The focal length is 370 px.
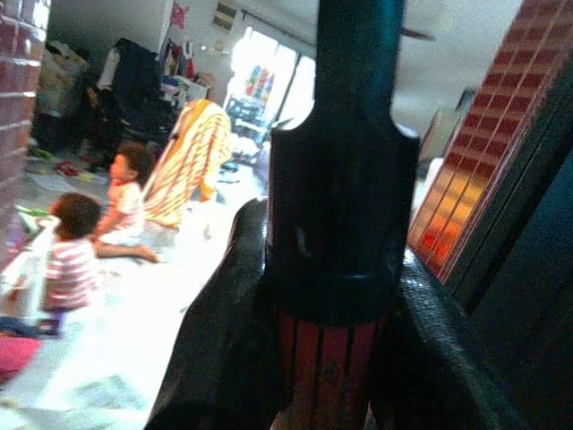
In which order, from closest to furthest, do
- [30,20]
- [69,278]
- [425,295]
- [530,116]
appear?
1. [425,295]
2. [30,20]
3. [530,116]
4. [69,278]

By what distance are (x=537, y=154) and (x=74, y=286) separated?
146.3 cm

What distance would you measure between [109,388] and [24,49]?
1.007m

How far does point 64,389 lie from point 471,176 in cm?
126.3

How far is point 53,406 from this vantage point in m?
1.020

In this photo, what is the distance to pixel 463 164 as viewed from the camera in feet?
2.804

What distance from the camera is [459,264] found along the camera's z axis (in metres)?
0.814

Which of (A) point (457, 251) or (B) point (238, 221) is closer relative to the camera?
(B) point (238, 221)

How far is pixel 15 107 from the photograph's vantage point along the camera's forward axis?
0.553 meters

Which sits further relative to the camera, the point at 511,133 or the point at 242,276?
the point at 511,133

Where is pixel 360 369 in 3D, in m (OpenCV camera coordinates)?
(0.012, 0.027, 0.062)

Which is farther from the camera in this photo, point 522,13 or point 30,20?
point 522,13

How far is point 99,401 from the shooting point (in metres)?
1.082

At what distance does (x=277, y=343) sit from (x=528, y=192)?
2.743 ft

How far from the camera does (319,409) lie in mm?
66

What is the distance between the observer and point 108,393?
111.8 cm

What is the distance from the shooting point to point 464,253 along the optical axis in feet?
2.650

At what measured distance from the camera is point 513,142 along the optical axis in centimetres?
75.3

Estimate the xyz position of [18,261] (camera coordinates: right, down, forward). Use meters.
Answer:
(-0.686, 0.119, 0.925)

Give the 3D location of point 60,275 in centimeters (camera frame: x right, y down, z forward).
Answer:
(-79.7, 21.4, 127.3)

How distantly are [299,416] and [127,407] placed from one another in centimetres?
126.6

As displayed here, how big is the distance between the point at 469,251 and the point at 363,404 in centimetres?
82.9

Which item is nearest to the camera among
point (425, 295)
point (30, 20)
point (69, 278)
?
point (425, 295)
